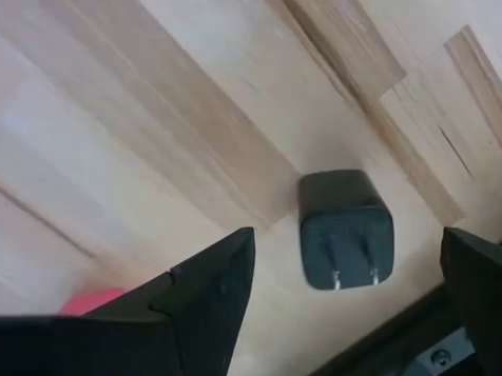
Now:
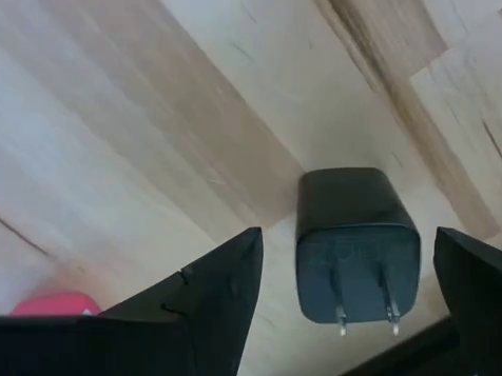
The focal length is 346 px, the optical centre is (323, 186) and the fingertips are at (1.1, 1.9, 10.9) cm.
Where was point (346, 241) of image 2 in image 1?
[336, 222]
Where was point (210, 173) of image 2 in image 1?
[225, 180]
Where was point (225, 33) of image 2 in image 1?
[236, 72]
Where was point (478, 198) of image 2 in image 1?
[442, 188]
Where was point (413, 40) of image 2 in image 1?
[379, 69]
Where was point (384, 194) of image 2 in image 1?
[365, 188]
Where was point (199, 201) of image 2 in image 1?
[216, 203]
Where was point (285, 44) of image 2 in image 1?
[281, 77]
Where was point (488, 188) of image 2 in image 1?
[450, 180]
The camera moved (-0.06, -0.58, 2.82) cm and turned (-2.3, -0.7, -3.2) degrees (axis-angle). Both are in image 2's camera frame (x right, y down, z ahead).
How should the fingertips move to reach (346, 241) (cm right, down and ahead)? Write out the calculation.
In image 1: (336, 222)
Lens distortion: small
Without the rotation = (336, 222) rotated by (2.3, 0.7, 3.2) degrees = (339, 209)
Parallax in y = 209 - 241 = -32 px
Pixels from centre = 209 - 186 = 23 px
Depth = (focal length · move down - pixels from centre · move ahead) / parallax = (346 · (-0.58) - 23 · 2.82) / (-32) = (-200.68 - 64.86) / (-32) = -265.54 / (-32) = 8.3 cm
Right of the camera = (x - centre x) · depth / focal length = (346 - 323) · 8.3 / 346 = 0.6 cm
Down from the camera = (y - centre y) · depth / focal length = (241 - 186) · 8.3 / 346 = 1.3 cm
From the fingertips = (right, down, depth) - fingertips = (0.6, 1.3, 8.3) - (1.1, 1.9, 10.9) = (-0.5, -0.6, -2.6) cm
Between the fingers? maybe
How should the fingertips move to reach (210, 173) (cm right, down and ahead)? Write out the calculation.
In image 1: (225, 180)
Lens distortion: small
Without the rotation = (225, 180) rotated by (2.3, 0.7, 3.2) degrees = (230, 161)
Parallax in x = 230 - 210 = 20 px
Pixels from centre = 230 - 323 = -93 px
Depth = (focal length · move right - pixels from centre · move ahead) / parallax = (346 · (-0.06) - (-93) · 2.82) / 20 = (-20.76 - (-262.26)) / 20 = 241.5 / 20 = 12.1 cm
Right of the camera = (x - centre x) · depth / focal length = (210 - 323) · 12.1 / 346 = -4.0 cm
Down from the camera = (y - centre y) · depth / focal length = (173 - 186) · 12.1 / 346 = -0.5 cm
From the fingertips = (right, down, depth) - fingertips = (-4.0, -0.5, 12.1) - (1.1, 1.9, 10.9) = (-5.1, -2.4, 1.2) cm
Between the fingers? no
